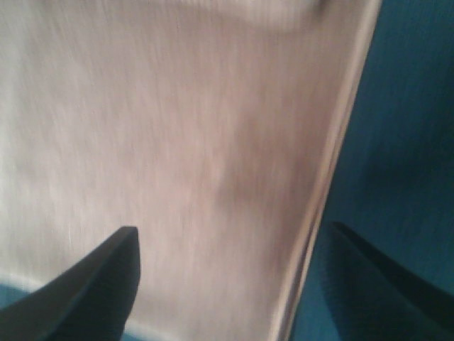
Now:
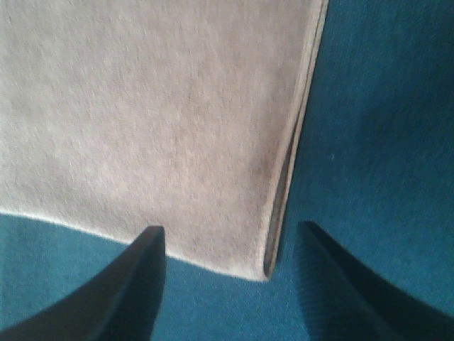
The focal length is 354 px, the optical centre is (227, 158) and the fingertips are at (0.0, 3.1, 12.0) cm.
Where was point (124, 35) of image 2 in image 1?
[139, 106]
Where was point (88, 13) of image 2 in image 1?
[105, 82]
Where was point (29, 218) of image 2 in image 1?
[19, 284]
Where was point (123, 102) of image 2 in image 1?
[131, 172]
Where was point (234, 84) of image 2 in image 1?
[250, 168]
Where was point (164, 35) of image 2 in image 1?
[181, 111]
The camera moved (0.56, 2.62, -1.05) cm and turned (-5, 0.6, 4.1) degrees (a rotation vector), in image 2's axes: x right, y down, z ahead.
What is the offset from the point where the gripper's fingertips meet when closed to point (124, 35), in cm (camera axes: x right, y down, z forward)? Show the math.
In image 1: (139, 106)
Lens distortion: small
Corrected for the turn = (139, 106) rotated by (5, -0.6, -4.1) degrees = (129, 81)
Disparity in y = 81 - 35 = 46 px
Pixels from centre = 81 - 158 = -77 px
Depth = (focal length · move down - pixels from centre · move ahead) / disparity = (354 · 2.62 - (-77) · (-1.05)) / 46 = (927.48 - 80.85) / 46 = 846.63 / 46 = 18.4 cm
Right of the camera = (x - centre x) · depth / focal length = (124 - 227) · 18.4 / 354 = -5.4 cm
Down from the camera = (y - centre y) · depth / focal length = (35 - 158) · 18.4 / 354 = -6.4 cm
From the fingertips = (right, down, depth) - fingertips = (-5.4, -6.4, 18.4) - (0.0, 3.1, 12.0) = (-5.4, -9.5, 6.4) cm
If I closed now, would that point be between the fingertips? no
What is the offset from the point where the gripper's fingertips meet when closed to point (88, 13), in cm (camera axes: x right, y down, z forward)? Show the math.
In image 1: (105, 82)
Lens distortion: small
Corrected for the turn = (105, 82) rotated by (5, -0.6, -4.1) degrees = (92, 58)
Disparity in y = 58 - 13 = 45 px
Pixels from centre = 58 - 158 = -100 px
Depth = (focal length · move down - pixels from centre · move ahead) / disparity = (354 · 2.62 - (-100) · (-1.05)) / 45 = (927.48 - 105) / 45 = 822.48 / 45 = 18.3 cm
Right of the camera = (x - centre x) · depth / focal length = (88 - 227) · 18.3 / 354 = -7.2 cm
Down from the camera = (y - centre y) · depth / focal length = (13 - 158) · 18.3 / 354 = -7.5 cm
From the fingertips = (right, down, depth) - fingertips = (-7.2, -7.5, 18.3) - (0.0, 3.1, 12.0) = (-7.2, -10.6, 6.3) cm
If I closed now, would that point be between the fingertips? no
